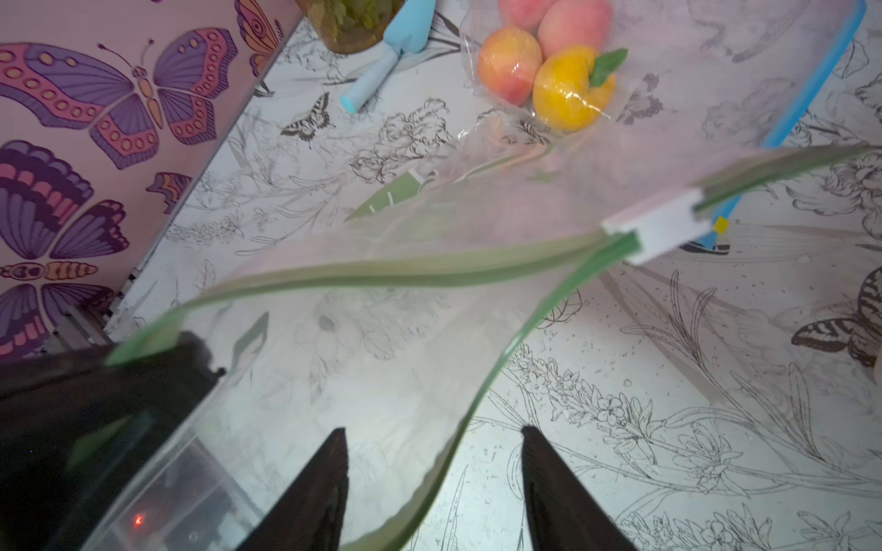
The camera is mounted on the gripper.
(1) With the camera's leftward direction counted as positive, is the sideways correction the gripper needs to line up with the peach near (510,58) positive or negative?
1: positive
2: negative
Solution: 2
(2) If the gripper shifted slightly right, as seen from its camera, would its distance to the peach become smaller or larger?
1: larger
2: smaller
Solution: 2
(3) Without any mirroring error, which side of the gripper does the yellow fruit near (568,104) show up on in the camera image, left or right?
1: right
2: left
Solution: 1
